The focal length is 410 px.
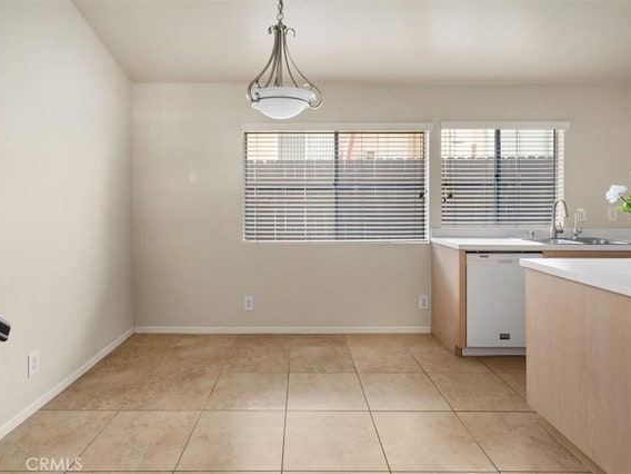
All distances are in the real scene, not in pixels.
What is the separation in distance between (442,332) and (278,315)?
149cm

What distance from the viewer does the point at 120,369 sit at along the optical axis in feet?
9.93

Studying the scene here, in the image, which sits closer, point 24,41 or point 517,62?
point 24,41

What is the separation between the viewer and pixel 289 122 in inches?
150

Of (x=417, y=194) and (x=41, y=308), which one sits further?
(x=417, y=194)

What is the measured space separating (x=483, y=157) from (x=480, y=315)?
1.53 meters

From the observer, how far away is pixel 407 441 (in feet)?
6.64

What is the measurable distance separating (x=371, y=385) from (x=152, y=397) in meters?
1.37

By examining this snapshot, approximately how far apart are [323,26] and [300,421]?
2675mm

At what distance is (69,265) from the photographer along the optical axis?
280cm

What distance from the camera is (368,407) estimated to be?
7.82 ft

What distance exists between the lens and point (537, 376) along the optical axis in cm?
207

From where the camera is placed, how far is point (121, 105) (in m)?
3.59

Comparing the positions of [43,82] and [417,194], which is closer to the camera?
[43,82]

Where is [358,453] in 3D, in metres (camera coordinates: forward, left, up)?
(1.92, -0.20, -1.00)

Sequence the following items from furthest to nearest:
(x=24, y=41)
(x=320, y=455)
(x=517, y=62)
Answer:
(x=517, y=62) → (x=24, y=41) → (x=320, y=455)

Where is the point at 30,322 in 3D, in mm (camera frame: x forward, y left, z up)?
(2376, 1607, -480)

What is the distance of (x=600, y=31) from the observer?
3.11m

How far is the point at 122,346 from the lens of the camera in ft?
11.6

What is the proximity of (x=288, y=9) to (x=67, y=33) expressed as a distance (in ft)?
4.80

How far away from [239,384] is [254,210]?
1.68m

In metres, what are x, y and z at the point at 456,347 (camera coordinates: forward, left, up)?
(3.27, -1.12, -0.88)

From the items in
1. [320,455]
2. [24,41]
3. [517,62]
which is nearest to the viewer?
[320,455]
